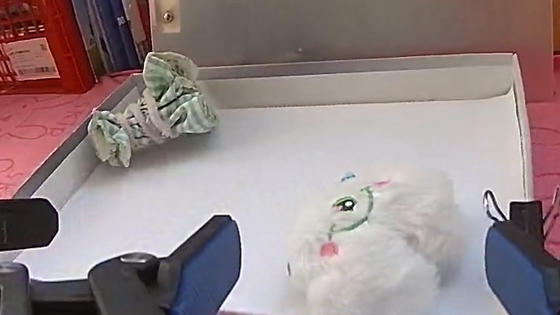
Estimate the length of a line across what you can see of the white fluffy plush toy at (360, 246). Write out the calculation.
True size ~ 7.9 cm
Opposite edges: (290, 246), (463, 246)
Apparent size = 463 - 290 = 173 px
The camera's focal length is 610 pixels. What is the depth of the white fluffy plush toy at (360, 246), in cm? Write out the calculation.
Depth = focal length * true size / apparent size = 610 * 7.9 / 173 = 27.9 cm
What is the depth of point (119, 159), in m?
0.388
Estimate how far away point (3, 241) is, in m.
0.184
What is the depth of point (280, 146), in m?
0.403
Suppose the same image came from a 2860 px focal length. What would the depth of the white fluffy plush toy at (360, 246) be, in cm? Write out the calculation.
Depth = focal length * true size / apparent size = 2860 * 7.9 / 173 = 130.6 cm
